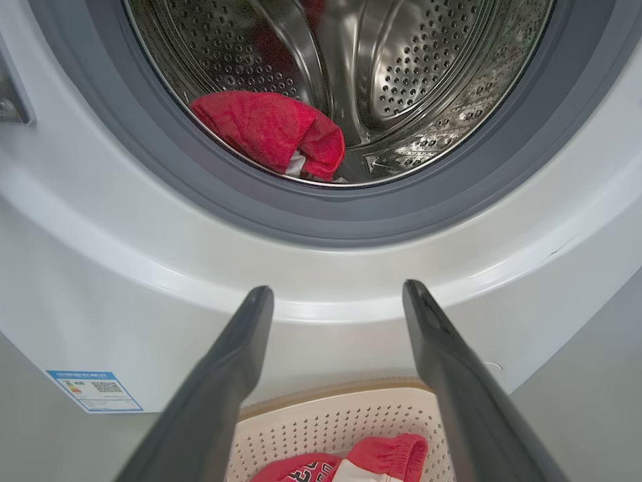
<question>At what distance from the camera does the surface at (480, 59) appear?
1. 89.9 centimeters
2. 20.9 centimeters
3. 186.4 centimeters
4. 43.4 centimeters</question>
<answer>4</answer>
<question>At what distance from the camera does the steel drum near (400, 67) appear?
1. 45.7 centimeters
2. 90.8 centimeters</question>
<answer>1</answer>
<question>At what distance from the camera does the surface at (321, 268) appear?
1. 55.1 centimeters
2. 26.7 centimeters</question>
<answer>2</answer>
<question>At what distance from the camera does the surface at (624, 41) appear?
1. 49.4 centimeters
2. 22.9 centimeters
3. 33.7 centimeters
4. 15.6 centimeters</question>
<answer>4</answer>
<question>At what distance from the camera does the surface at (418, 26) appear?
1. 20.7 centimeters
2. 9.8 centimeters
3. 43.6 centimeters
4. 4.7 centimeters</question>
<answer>3</answer>
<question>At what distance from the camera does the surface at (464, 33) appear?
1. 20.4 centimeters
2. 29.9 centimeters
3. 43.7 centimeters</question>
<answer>3</answer>
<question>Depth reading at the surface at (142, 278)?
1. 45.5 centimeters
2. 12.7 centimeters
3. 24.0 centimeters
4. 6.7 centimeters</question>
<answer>3</answer>
